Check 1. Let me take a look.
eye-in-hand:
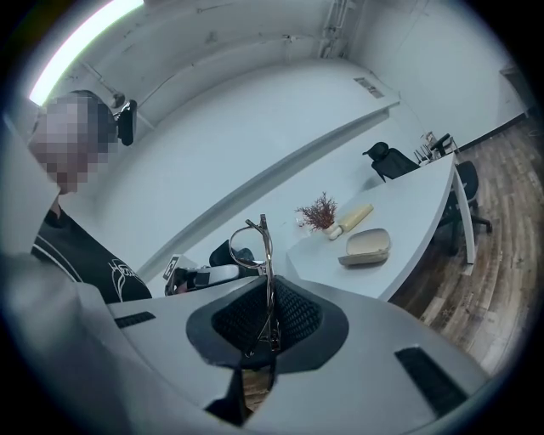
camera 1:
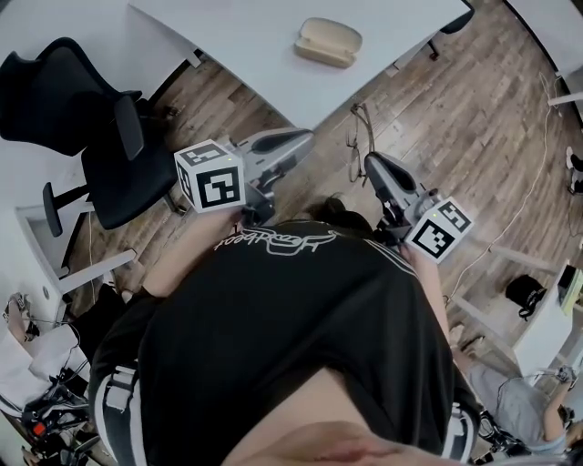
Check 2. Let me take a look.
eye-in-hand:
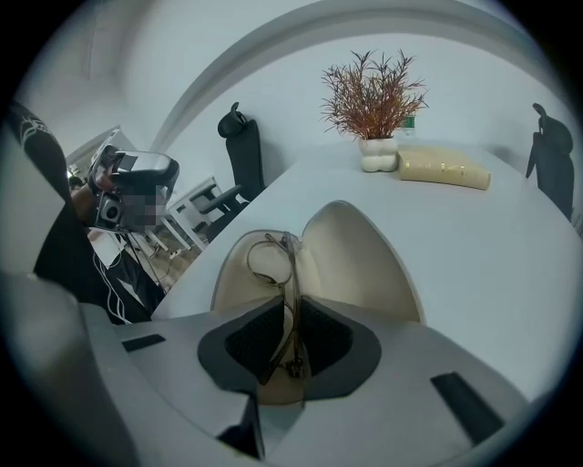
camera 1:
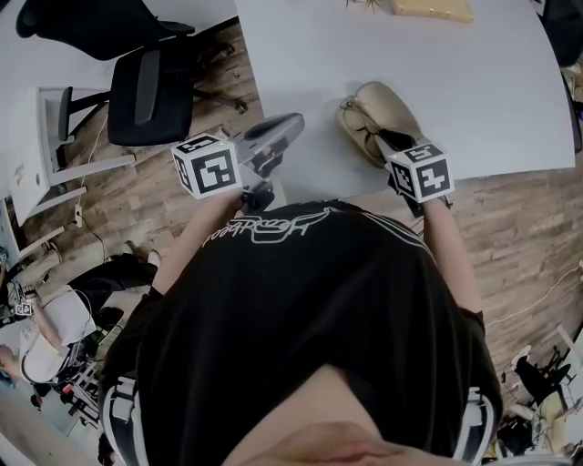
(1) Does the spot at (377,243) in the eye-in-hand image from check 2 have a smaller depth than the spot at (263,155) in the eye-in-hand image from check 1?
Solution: yes
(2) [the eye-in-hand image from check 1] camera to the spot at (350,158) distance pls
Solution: ~1.32 m
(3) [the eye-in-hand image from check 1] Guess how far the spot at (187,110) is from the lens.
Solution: ~1.22 m
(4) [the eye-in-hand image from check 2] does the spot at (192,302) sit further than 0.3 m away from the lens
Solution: no
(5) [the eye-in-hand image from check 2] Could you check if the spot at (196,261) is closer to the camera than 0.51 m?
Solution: yes
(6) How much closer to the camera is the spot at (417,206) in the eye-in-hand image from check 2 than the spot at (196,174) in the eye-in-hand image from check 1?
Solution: 0.96 m
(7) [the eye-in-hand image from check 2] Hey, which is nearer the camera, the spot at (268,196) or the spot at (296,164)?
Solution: the spot at (268,196)
